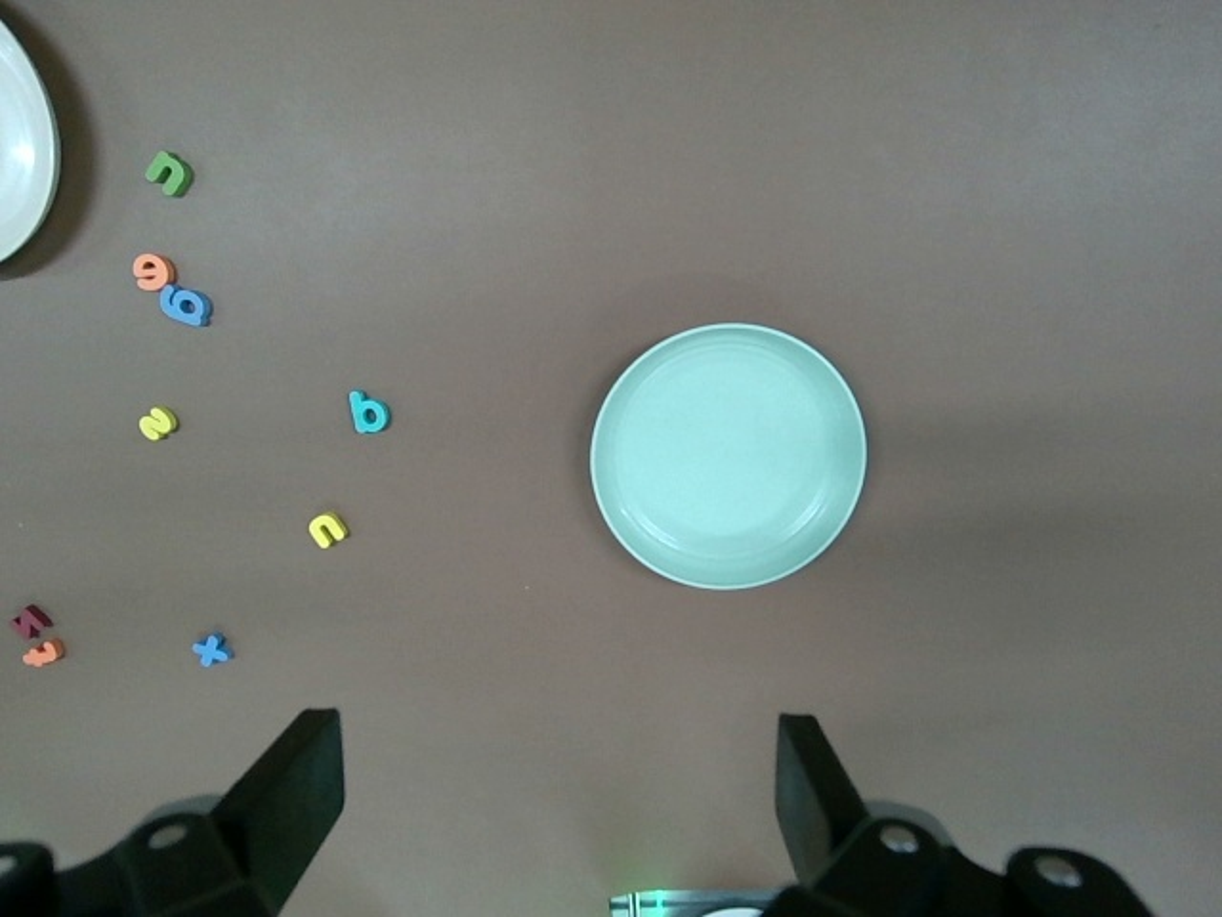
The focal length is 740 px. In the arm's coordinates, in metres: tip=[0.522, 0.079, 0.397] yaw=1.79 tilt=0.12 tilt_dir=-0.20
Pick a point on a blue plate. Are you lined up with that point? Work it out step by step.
Blue plate: at (728, 453)
Where the gripper would land: (621, 425)
Offset right in the picture ≈ 0.080 m
Offset up in the picture ≈ -0.022 m
Picture right, in the arm's axes = (cos(yaw), sin(yaw)) = (cos(1.79), sin(1.79)) = (-0.217, 0.976)
Picture up, in the arm's axes = (-sin(yaw), cos(yaw)) = (-0.976, -0.217)
Move = offset right × picture right + offset up × picture up = 0.080 × (-0.217, 0.976) + (-0.022) × (-0.976, -0.217) = (0.004, 0.083) m
New position = tip + move = (0.522, 0.079) + (0.004, 0.083) = (0.526, 0.162) m
Distance to move = √(0.004² + 0.083²) = 0.083 m
Lined up (within 0.02 m)? 0.083 ≥ 0.02, so no
